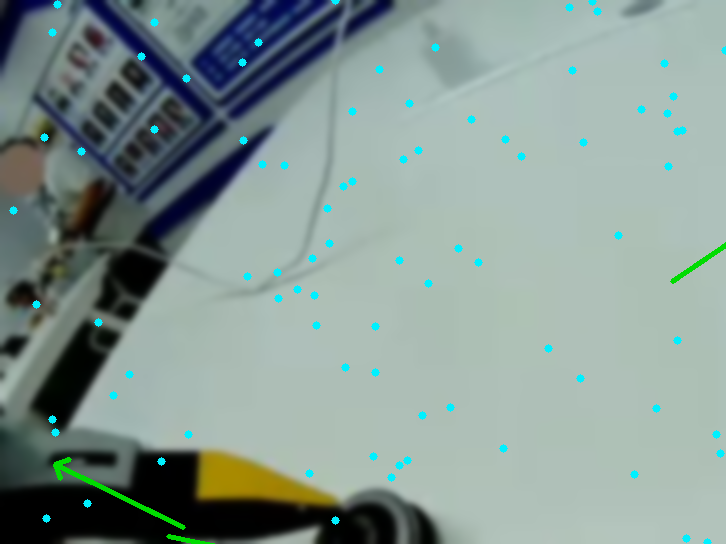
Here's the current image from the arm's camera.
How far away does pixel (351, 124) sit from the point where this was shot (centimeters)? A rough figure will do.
63 centimetres
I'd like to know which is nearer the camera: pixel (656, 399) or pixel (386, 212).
pixel (656, 399)
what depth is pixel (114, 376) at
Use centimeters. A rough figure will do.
58 centimetres
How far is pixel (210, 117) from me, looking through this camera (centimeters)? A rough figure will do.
283 centimetres
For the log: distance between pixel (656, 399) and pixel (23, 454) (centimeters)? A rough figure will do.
21 centimetres
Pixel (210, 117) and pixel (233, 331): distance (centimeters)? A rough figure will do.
271 centimetres
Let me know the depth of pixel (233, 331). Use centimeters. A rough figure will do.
41 centimetres
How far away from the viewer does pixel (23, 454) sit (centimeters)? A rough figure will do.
15 centimetres
